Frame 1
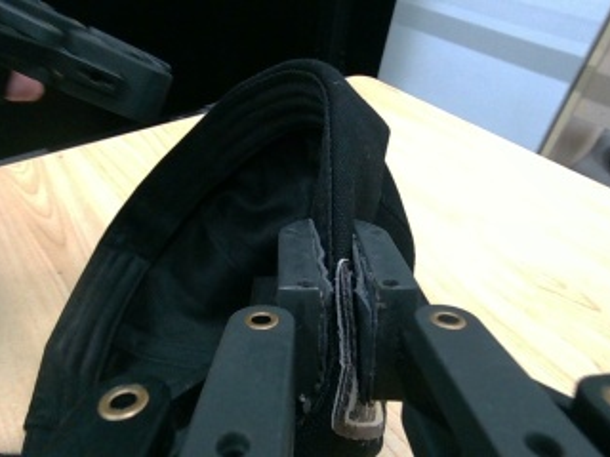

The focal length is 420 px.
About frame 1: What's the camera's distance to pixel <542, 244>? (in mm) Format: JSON {"answer_mm": 354}
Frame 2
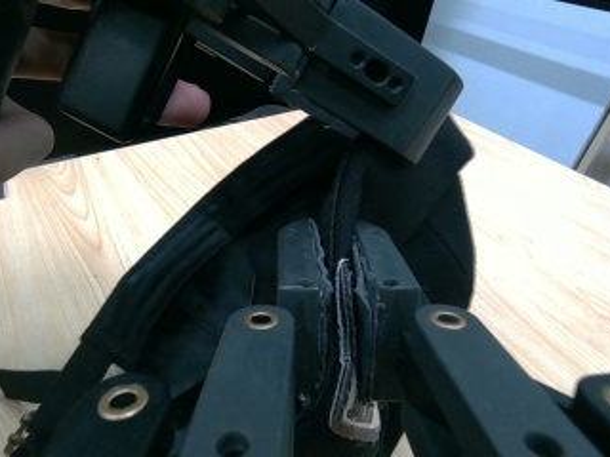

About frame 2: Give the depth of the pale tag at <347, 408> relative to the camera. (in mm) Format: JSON {"answer_mm": 81}
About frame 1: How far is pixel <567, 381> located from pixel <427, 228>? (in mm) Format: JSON {"answer_mm": 150}
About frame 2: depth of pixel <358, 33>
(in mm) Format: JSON {"answer_mm": 91}
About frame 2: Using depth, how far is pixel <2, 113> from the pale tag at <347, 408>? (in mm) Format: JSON {"answer_mm": 112}
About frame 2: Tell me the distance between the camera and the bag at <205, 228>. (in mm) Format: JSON {"answer_mm": 95}
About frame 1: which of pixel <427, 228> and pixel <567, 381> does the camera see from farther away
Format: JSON {"answer": "pixel <427, 228>"}
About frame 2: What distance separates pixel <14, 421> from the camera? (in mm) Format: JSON {"answer_mm": 198}
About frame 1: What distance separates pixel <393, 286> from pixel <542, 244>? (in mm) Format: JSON {"answer_mm": 334}
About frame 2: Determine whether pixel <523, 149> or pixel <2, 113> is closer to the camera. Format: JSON {"answer": "pixel <2, 113>"}
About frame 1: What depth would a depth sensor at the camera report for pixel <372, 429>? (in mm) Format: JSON {"answer_mm": 83}
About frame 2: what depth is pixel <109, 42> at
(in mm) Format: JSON {"answer_mm": 92}
